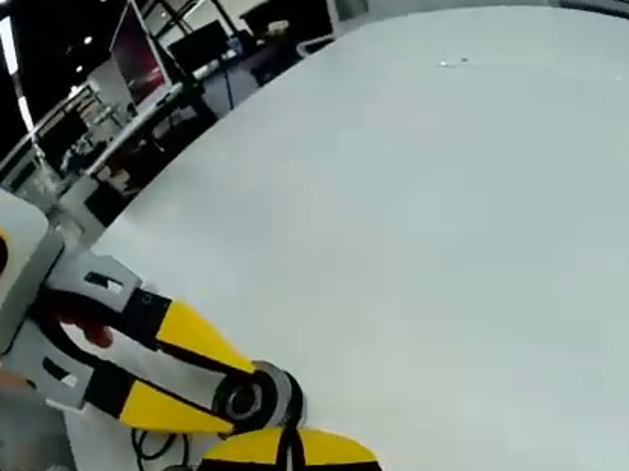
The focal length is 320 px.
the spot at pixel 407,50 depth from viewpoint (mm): 469
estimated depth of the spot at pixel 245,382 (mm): 131
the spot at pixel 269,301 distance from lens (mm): 192
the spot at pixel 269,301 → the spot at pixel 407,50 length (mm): 490
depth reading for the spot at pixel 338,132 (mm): 322
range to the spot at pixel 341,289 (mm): 176
